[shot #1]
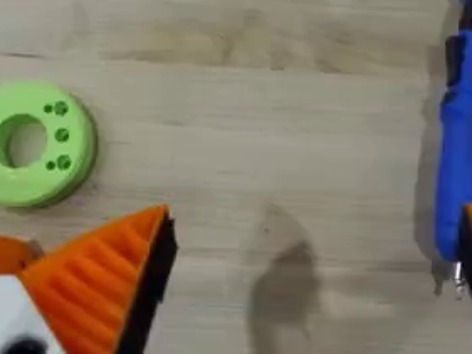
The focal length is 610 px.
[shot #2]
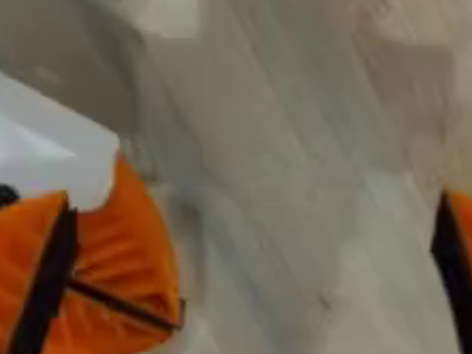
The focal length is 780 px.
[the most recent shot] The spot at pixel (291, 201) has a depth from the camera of 16.4 inches.
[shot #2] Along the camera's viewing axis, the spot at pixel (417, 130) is 15.9 inches out.
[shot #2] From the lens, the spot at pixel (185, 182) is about 16.2 inches away.
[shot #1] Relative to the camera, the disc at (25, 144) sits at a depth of 17.8 inches.
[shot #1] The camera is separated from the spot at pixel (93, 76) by 18.0 inches.
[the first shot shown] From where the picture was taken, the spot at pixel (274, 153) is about 16.9 inches away.
